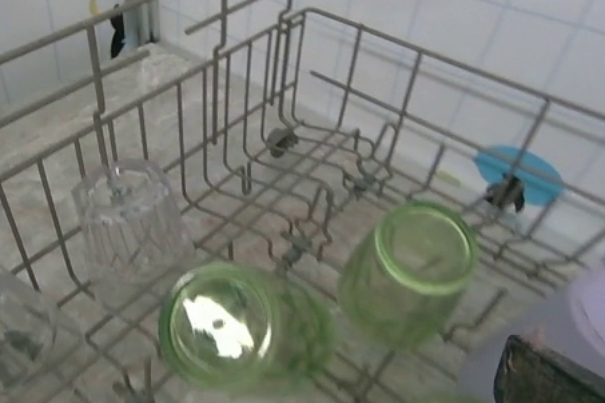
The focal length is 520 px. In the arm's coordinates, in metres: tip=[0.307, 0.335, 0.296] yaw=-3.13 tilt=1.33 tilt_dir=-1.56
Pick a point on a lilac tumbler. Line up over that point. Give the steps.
Lilac tumbler: at (586, 342)
Going straight down, the gripper lands: below the image
Error right in the image ~ 0.166 m
Error up in the image ~ 0.087 m
Image right, in the arm's axes = (cos(yaw), sin(yaw)) = (cos(-3.13), sin(-3.13)) = (-1.000, -0.012)
Image up, in the arm's axes = (-sin(yaw), cos(yaw)) = (0.012, -1.000)
Move = error right * image right + error up * image up = 0.166 * (-1.000, -0.012) + 0.087 * (0.012, -1.000) = (-0.165, -0.089) m
Goal = tip + move = (0.307, 0.335) + (-0.165, -0.089) = (0.142, 0.246) m
Distance to move = sqrt((-0.165)**2 + (-0.089)**2) = 0.187 m
Lined up before moving (within 0.02 m)? 0.187 >= 0.02, so no
